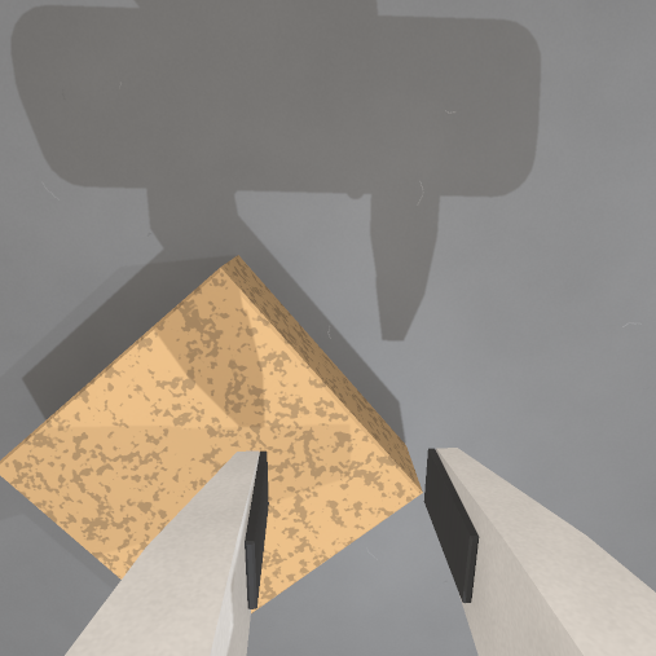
Camera-to-box seen at [206, 413] range? A rough figure will do. Don't use digits.
Thirteen centimetres
How far away from the viewer does the point at [374, 334] sit? A rough figure will do. Don't use digits.
Fifteen centimetres
Please verify whether the lens is less than 8 centimetres from the point at [445, 444]. True or false?
False
Estimate the distance from the camera to the point at [124, 321]. A rough figure will do. Don't use digits.
Fifteen centimetres
